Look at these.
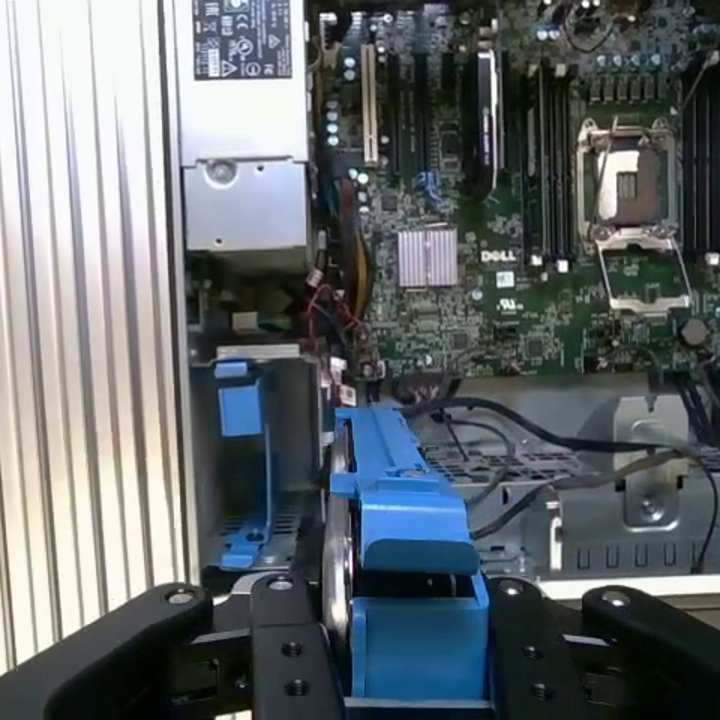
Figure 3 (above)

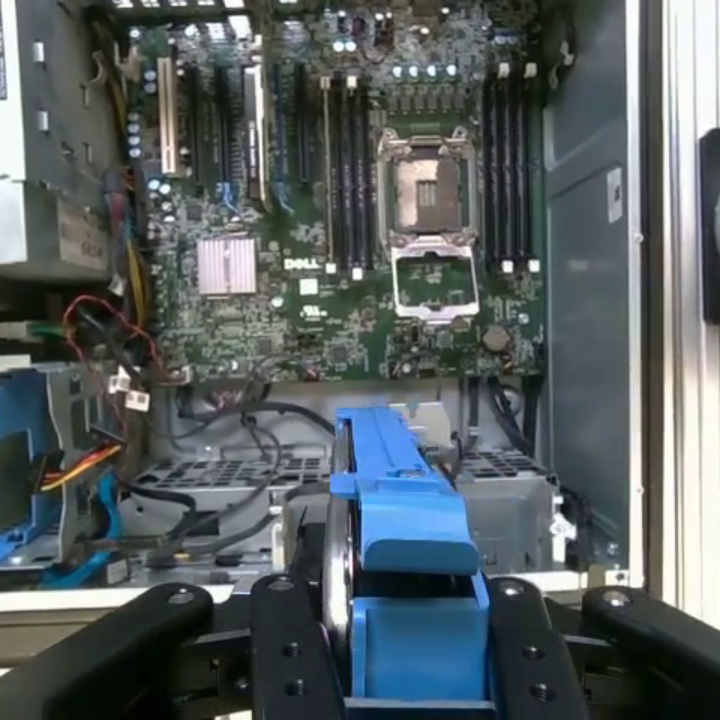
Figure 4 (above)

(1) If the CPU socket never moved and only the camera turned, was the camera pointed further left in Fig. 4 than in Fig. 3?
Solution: No.
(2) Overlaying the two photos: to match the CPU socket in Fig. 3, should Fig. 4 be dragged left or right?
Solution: Right.
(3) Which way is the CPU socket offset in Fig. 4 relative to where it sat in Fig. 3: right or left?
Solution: Left.
